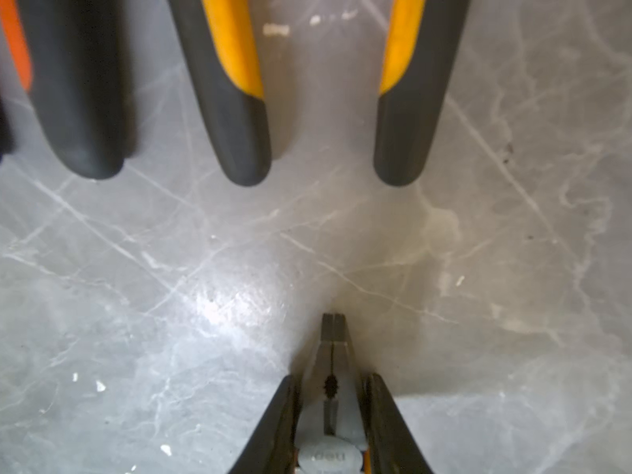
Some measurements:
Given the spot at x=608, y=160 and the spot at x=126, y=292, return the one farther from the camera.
the spot at x=126, y=292
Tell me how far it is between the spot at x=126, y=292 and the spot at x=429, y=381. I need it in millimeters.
105 mm
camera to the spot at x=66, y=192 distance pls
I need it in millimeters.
79 mm
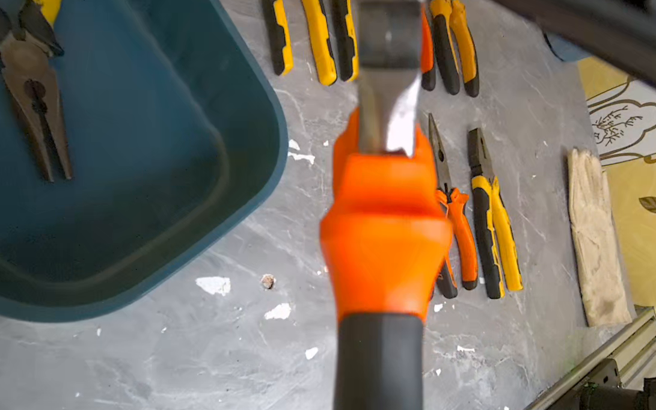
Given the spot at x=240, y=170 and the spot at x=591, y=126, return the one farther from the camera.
the spot at x=591, y=126
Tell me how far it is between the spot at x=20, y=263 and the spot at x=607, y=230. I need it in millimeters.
699 mm
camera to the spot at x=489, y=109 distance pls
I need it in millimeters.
486 mm
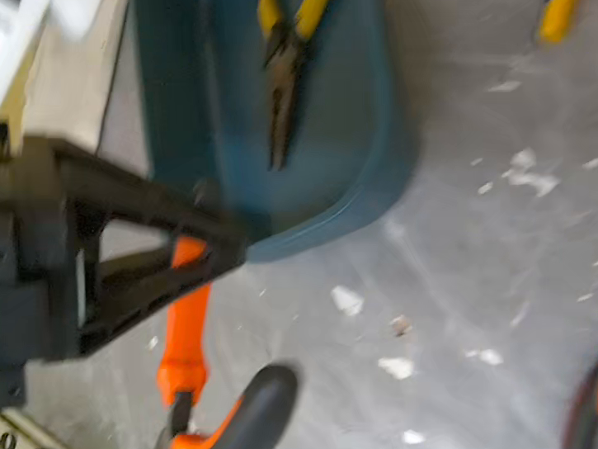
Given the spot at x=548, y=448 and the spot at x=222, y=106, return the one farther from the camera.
the spot at x=222, y=106
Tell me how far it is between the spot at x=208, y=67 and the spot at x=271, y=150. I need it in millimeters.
97 mm
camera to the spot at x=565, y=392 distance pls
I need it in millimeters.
282 mm
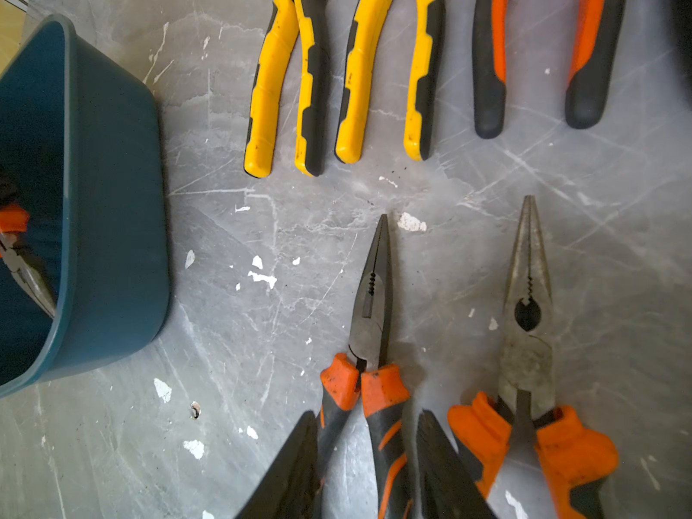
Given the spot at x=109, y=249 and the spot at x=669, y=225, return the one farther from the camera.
the spot at x=109, y=249
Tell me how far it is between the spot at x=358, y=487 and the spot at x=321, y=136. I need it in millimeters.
173 mm
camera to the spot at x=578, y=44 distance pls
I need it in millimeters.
112 mm
